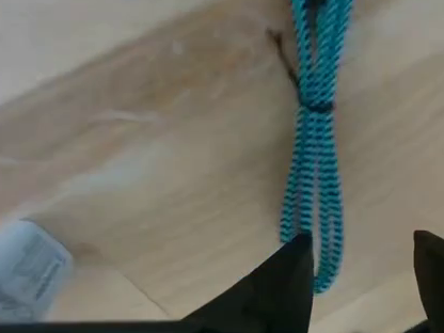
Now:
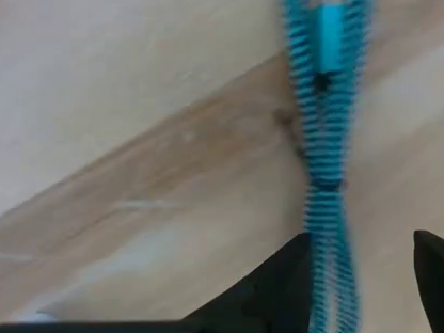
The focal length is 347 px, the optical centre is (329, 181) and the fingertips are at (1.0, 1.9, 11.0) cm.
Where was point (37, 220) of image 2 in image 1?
[25, 122]
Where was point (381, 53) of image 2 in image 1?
out of view
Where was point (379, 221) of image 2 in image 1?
[370, 160]
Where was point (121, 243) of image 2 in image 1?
[108, 156]
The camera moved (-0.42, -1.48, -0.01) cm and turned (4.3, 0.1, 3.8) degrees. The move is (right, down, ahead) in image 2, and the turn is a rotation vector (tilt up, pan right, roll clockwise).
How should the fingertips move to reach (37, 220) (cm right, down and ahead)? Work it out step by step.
Match in image 1: (25, 122)
Lens distortion: small
Without the rotation = (25, 122) rotated by (-4.3, -0.1, -3.8) degrees = (24, 169)
Shift in y = 169 - 220 = -51 px
Pixels from centre = 169 - 181 = -12 px
Depth = (focal length · move down - pixels from centre · move ahead) / shift = (347 · (-1.48) - (-12) · (-0.01)) / (-51) = (-513.56 - 0.12) / (-51) = -513.68 / (-51) = 10.1 cm
Right of the camera = (x - centre x) · depth / focal length = (37 - 329) · 10.1 / 347 = -8.5 cm
Down from the camera = (y - centre y) · depth / focal length = (220 - 181) · 10.1 / 347 = 1.1 cm
From the fingertips = (right, down, depth) - fingertips = (-8.5, 1.1, 10.1) - (1.0, 1.9, 11.0) = (-9.5, -0.8, -0.9) cm
Between the fingers? no
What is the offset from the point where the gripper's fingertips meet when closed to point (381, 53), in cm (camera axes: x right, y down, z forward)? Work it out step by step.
Match in image 1: out of view, so can't triangulate
Depth by eye ≈ 11.1 cm
Right of the camera = (x - centre x) · depth / focal length = (381 - 329) · 11.1 / 347 = 1.7 cm
Down from the camera = (y - centre y) · depth / focal length = (53 - 181) · 11.1 / 347 = -4.1 cm
From the fingertips = (right, down, depth) - fingertips = (1.7, -4.1, 11.1) - (1.0, 1.9, 11.0) = (0.7, -6.0, 0.1) cm
Between the fingers? no
